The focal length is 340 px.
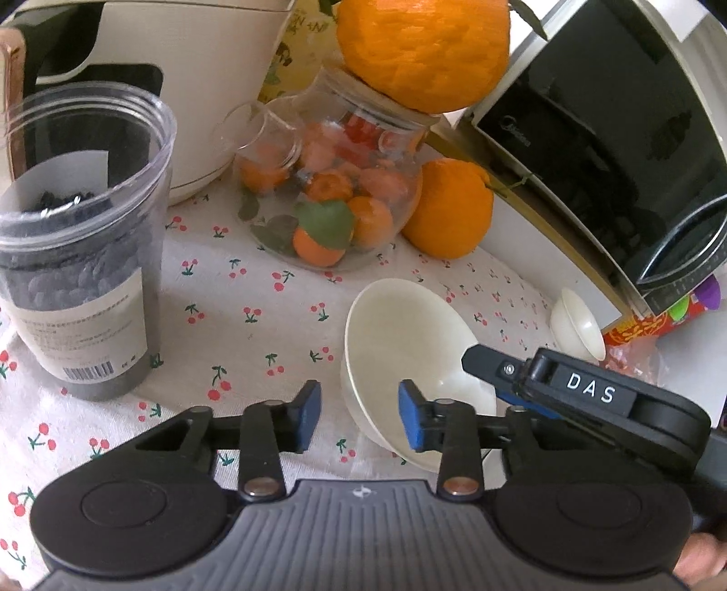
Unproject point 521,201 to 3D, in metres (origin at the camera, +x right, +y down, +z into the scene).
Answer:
(0.202, -0.135, 0.377)

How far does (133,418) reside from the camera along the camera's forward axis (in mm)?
129

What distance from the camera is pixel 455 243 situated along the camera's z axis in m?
0.300

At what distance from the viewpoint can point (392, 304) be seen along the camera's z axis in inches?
8.03

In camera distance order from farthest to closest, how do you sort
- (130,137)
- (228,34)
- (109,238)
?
(228,34)
(130,137)
(109,238)

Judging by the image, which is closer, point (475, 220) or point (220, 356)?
point (220, 356)

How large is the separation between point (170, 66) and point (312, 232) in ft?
0.439

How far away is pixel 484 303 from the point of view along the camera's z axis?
0.344 meters

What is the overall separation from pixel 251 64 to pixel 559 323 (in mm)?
427

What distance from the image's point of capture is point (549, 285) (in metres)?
0.459

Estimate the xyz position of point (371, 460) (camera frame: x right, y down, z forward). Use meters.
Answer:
(0.007, 0.088, 0.182)

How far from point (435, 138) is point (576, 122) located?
0.161 meters

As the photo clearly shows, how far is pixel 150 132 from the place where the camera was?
83 mm

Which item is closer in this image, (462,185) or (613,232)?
(462,185)

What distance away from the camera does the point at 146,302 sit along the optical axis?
104 mm

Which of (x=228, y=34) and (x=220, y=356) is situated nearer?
(x=228, y=34)

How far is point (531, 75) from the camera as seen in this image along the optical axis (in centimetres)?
22.7

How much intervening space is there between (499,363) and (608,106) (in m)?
0.305

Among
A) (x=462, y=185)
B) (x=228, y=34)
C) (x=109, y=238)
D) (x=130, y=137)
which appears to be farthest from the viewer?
(x=462, y=185)

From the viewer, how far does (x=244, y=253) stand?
21.4 cm

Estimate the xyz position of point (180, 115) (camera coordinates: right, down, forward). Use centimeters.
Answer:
(-9.4, -10.1, 13.7)

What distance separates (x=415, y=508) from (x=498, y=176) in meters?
0.409

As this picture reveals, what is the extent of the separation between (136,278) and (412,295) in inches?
6.27
